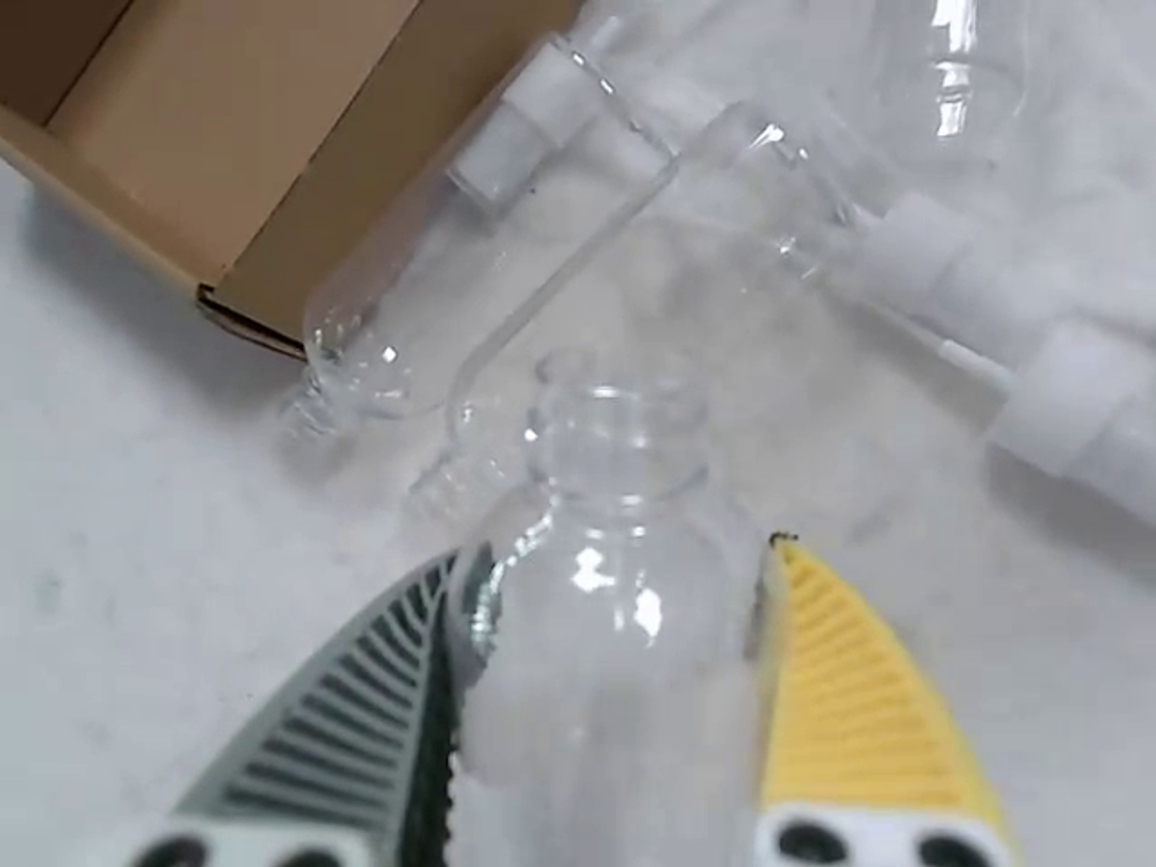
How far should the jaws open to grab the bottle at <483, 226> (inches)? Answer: A grasp on the bottle at <483, 226> requires a jaw opening of about 1.5 inches.
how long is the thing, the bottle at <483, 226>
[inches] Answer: In the real world, the longest dimension of the bottle at <483, 226> is about 4.9 inches.
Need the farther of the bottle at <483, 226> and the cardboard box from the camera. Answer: Out of the bottle at <483, 226> and the cardboard box, the one further from the camera is the cardboard box.
